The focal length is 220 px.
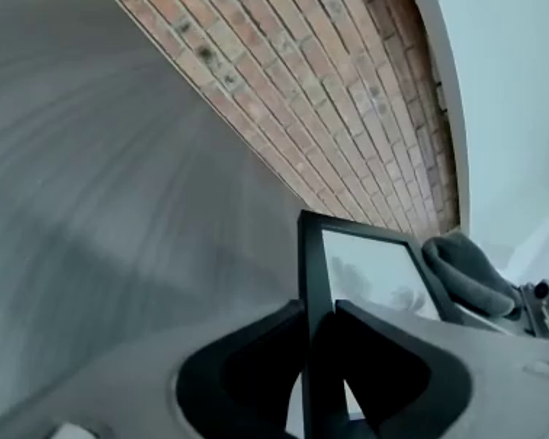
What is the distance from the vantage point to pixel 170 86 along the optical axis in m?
0.47

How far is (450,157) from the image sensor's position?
2.614 ft

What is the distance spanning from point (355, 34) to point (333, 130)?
0.32 metres

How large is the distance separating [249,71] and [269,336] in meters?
0.66

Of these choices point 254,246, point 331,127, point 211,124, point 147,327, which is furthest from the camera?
point 331,127

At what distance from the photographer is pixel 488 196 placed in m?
0.79

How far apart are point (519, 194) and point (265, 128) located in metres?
1.43

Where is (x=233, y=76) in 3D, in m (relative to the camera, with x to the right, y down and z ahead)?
(-0.133, -0.400, 0.558)

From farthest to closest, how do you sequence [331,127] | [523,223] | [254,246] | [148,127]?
[523,223], [331,127], [254,246], [148,127]

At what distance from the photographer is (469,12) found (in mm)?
282

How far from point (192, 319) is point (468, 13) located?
88.6 cm

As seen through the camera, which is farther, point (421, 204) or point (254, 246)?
point (421, 204)

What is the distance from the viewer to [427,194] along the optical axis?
94.8 cm

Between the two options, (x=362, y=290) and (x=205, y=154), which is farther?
(x=205, y=154)

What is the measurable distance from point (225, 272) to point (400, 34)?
796 mm

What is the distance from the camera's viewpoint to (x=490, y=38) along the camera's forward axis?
1.023ft

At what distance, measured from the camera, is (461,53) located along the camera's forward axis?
1.222 ft

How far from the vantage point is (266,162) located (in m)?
0.76

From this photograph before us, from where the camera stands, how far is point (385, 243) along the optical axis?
15.9cm

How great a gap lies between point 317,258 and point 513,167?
4.064 feet

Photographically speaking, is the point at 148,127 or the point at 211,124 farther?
the point at 211,124

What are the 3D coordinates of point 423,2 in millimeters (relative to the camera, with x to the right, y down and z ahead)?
(372, -593, 337)

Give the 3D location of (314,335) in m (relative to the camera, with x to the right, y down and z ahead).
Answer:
(0.019, 0.061, 0.108)
